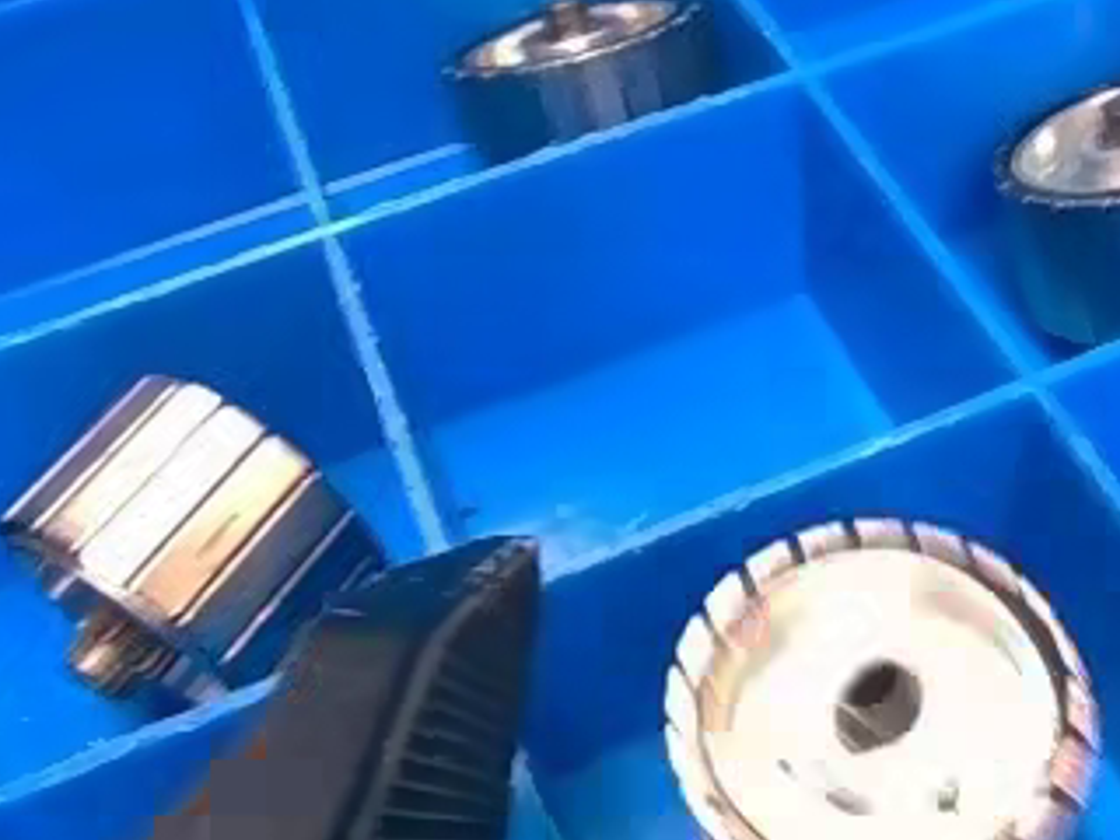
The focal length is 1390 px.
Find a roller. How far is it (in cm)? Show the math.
Location: (880, 719)
Edge pixels: (707, 835), (1077, 650)
Size in pixels = sqrt((1077 - 707)^2 + (835 - 650)^2) = 414 px
True size: about 3.6 cm
Distance from the camera = focal length * true size / size in pixels = 1390 * 3.6 / 414 = 12.1 cm
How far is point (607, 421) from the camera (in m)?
0.176
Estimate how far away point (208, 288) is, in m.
0.149
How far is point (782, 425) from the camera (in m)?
0.175
